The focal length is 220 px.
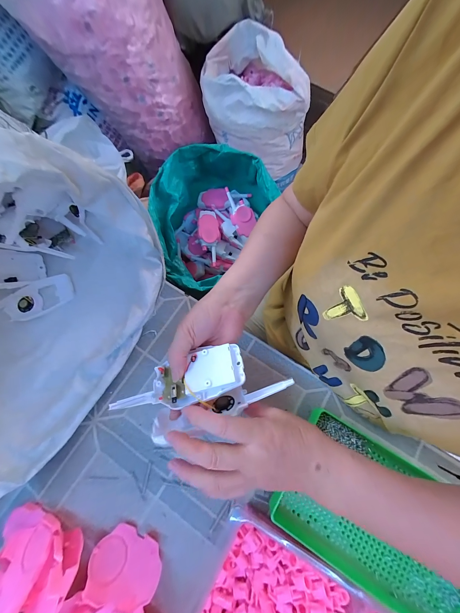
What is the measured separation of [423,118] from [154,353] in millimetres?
390

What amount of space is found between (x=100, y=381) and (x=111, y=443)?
94 mm

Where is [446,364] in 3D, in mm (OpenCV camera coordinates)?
(161, 43, 165)

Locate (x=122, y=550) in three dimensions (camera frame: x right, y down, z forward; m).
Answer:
(-0.138, 0.311, 0.283)

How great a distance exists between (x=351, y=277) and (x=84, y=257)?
0.43 metres

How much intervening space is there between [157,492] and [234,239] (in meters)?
0.60

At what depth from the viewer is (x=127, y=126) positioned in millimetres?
888

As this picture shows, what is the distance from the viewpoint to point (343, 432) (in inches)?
12.09

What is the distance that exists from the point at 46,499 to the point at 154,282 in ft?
1.11

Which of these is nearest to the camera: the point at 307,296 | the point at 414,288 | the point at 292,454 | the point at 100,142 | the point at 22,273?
the point at 414,288

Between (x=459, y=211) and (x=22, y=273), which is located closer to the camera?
(x=459, y=211)

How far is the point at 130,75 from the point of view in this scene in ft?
2.36

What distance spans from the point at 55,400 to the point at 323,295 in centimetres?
40.4

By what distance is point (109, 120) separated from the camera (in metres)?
0.97

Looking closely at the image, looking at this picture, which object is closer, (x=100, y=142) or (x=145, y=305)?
(x=145, y=305)

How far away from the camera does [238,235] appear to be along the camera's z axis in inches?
26.45

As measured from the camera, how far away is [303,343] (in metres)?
0.33

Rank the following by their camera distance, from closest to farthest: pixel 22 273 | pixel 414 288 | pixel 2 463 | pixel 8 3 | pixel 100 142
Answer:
pixel 414 288 → pixel 2 463 → pixel 22 273 → pixel 8 3 → pixel 100 142

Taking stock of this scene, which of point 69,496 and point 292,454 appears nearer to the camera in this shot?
point 292,454

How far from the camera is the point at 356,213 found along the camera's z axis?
0.19 metres

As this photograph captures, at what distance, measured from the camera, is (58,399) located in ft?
1.09

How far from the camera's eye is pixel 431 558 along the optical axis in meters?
0.20

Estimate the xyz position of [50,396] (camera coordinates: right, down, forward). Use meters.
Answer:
(-0.272, 0.136, 0.335)
